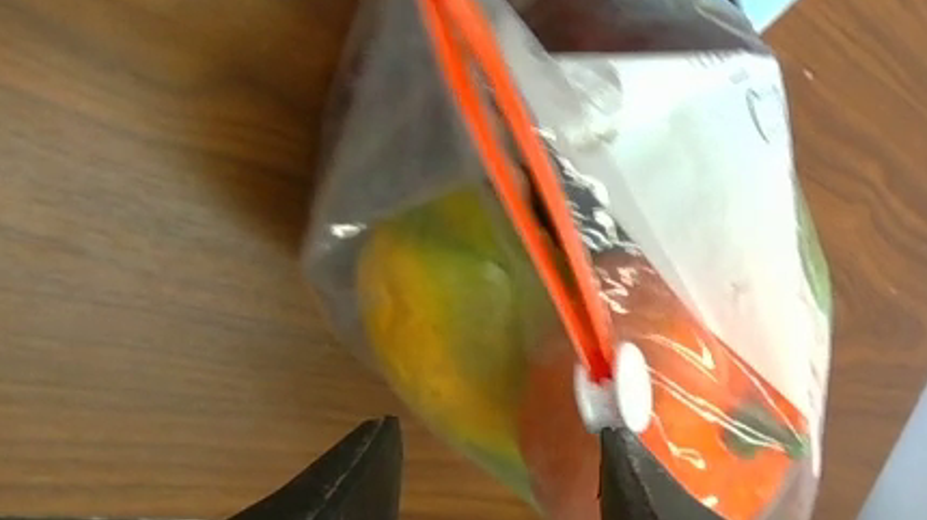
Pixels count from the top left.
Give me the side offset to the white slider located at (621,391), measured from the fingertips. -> right 2.4cm
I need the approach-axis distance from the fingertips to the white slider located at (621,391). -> 1.8cm
